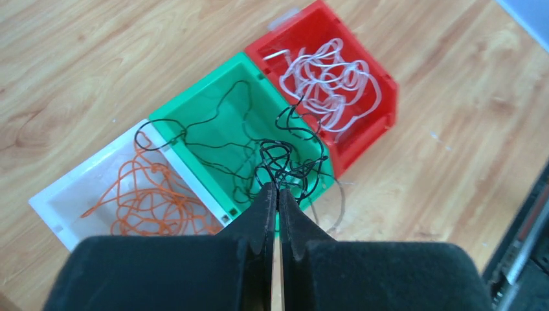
What's the camera's distance to the spot at 492,218?
Answer:
approx. 415 millimeters
What depth does the camera see the spot at 118,208 at?
Answer:
approx. 310 millimeters
Can you tell how far the spot at 492,130 is from the camera?
Answer:
approx. 443 millimeters
What depth does the camera see the spot at 217,92 at?
Answer:
approx. 317 millimeters
Is distance camera to the spot at 501,165 smaller than 600 millimeters?
Answer:
yes
Next, the distance between the spot at 118,208 and the spot at 217,92.
Answer:
approx. 171 millimeters
